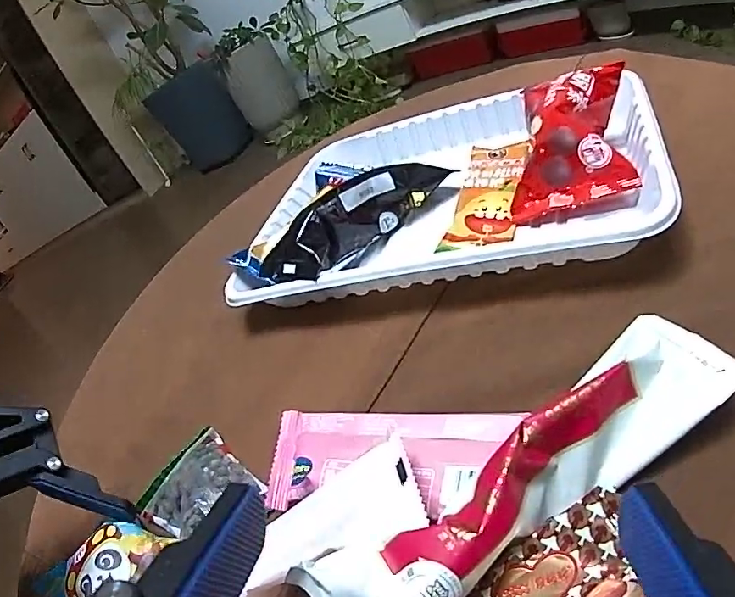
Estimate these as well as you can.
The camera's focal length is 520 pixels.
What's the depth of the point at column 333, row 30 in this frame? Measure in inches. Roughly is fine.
75 in
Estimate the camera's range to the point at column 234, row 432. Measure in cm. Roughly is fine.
27 cm
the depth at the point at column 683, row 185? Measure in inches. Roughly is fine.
10 in
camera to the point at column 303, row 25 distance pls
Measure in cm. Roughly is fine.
196 cm
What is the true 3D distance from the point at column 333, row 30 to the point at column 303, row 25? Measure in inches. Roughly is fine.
6 in
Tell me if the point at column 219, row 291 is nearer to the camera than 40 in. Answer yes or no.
yes
